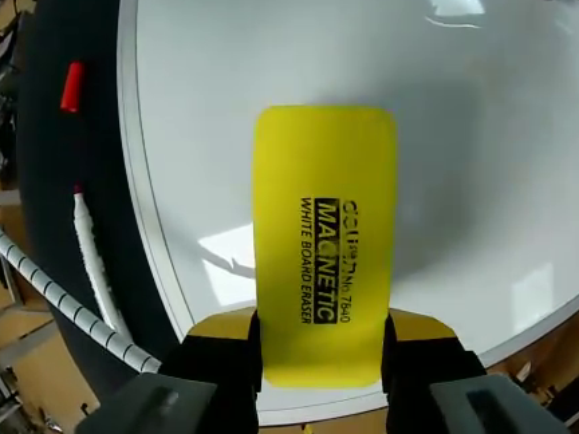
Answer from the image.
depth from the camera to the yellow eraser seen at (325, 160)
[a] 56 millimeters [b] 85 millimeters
b
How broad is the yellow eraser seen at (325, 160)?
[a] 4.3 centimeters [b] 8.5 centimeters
a
